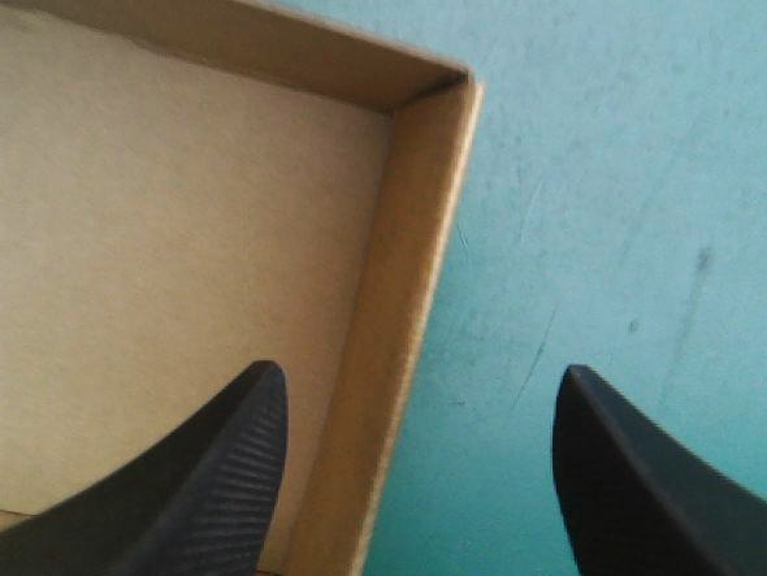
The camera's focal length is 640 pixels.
To land the fingertips on the box near 232,169, translate the gripper 67 mm left, 16 mm up and 120 mm forward.
